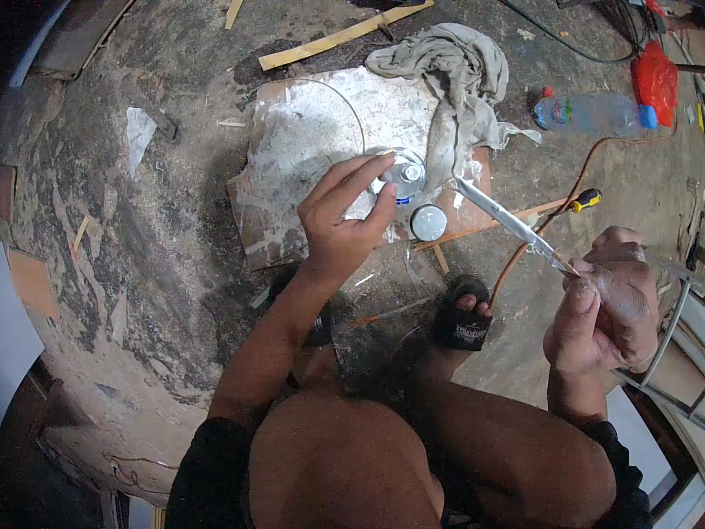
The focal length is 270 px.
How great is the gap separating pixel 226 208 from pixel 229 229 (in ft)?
0.115

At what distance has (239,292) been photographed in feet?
1.443

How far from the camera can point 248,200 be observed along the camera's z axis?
0.383 m

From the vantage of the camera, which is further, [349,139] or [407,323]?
[407,323]

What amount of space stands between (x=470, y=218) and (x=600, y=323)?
1.077ft

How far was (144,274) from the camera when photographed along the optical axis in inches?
15.22

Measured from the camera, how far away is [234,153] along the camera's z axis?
1.168 ft

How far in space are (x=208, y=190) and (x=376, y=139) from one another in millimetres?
269

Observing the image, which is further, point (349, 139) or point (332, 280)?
point (349, 139)

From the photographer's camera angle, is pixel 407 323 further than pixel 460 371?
No

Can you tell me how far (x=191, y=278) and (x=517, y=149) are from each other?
0.613m

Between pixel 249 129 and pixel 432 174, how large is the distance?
11.10 inches

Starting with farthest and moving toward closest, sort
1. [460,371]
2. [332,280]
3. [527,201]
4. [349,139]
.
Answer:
[460,371], [527,201], [349,139], [332,280]

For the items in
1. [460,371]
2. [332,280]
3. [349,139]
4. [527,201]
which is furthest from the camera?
[460,371]

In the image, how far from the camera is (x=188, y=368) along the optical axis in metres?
0.467

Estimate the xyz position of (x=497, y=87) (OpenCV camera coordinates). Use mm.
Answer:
(204, -266, 294)

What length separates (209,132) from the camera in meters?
0.339

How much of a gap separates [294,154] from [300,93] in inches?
3.61

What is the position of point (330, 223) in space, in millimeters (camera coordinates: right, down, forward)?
(-20, -36, 237)

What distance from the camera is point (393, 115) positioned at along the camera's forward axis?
0.350m

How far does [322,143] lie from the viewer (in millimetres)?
359

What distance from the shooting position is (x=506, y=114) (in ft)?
1.162

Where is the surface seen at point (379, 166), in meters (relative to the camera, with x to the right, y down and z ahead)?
(0.023, -0.086, 0.226)
